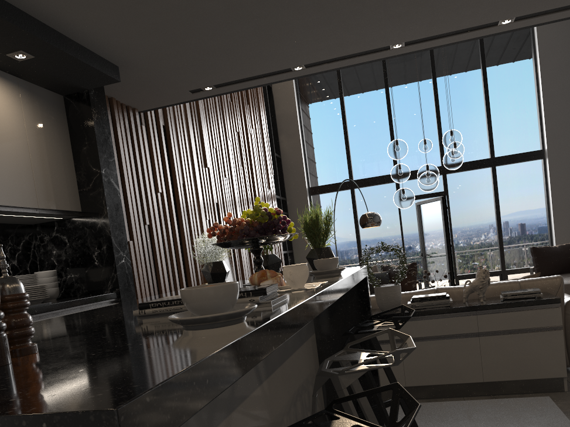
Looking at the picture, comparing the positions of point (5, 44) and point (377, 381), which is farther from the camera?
point (5, 44)

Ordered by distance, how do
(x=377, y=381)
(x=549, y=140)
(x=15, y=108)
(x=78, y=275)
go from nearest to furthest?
1. (x=377, y=381)
2. (x=15, y=108)
3. (x=78, y=275)
4. (x=549, y=140)

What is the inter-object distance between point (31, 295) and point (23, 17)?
5.09ft

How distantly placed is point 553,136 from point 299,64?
6840 millimetres

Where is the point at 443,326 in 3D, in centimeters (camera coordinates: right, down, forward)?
(120, 86, 382)

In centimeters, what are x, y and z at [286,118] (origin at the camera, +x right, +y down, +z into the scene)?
(2, -181, 1032)

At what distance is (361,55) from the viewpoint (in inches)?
159

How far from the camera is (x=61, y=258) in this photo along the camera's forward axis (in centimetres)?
368

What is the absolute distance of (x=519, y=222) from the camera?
31.0 feet

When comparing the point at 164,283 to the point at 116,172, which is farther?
the point at 164,283

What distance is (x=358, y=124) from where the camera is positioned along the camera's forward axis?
403 inches

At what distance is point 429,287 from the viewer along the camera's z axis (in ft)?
15.0

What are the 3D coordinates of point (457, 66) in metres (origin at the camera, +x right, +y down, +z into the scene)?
(3.13, -2.64, 9.86)

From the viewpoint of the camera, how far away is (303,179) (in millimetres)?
10177

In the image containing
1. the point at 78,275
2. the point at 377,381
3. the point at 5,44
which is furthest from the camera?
the point at 78,275

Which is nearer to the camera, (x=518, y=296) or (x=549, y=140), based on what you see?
(x=518, y=296)

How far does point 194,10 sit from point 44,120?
126 centimetres

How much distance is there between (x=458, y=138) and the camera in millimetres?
6047

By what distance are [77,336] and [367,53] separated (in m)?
3.52

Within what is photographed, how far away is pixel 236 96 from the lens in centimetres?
741

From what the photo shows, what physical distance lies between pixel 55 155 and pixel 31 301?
994 millimetres

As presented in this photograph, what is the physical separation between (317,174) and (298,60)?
6468 millimetres

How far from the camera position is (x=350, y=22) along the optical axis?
3.44m
